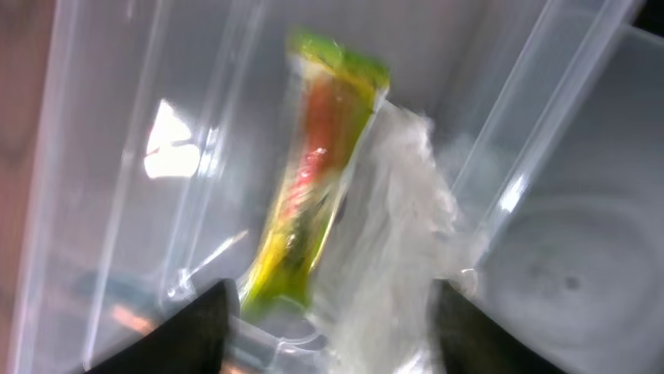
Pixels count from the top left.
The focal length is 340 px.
> Please determine how far apart the surface at (163,77) and the surface at (325,229) are. I need it in centimeters. Answer in JSON.
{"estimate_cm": 13.9}
> Taking the surface at (372,107) as the reference, how far behind it is the surface at (238,214) in depth? I need it in centimeters. Answer in JSON.
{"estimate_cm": 5.6}
> Can you tell how far the surface at (97,221) is from the camera? I need it in centimeters. Answer in JSON.
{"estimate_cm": 24.4}
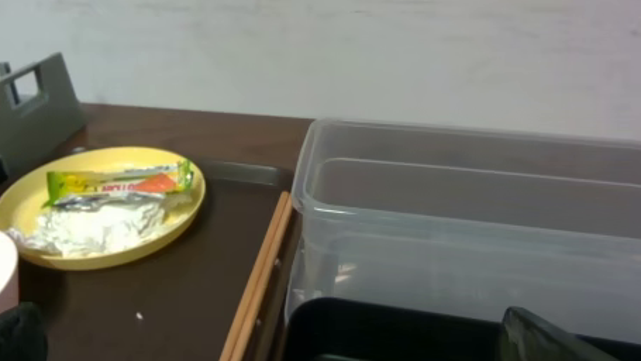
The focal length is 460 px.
> Please determine how far apart the surface at (569,250) and the surface at (148,356) are. I need it in centimeters. Answer in JSON.
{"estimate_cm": 26.8}
> Taking the surface at (471,334) as the reference, how far behind it is the surface at (169,279) in depth? I need it in centimeters. Answer in JSON.
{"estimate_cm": 6.3}
> Can you tell how far the surface at (134,234) is from the camera? I need it in centimeters. Answer in JSON.
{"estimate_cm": 36.9}
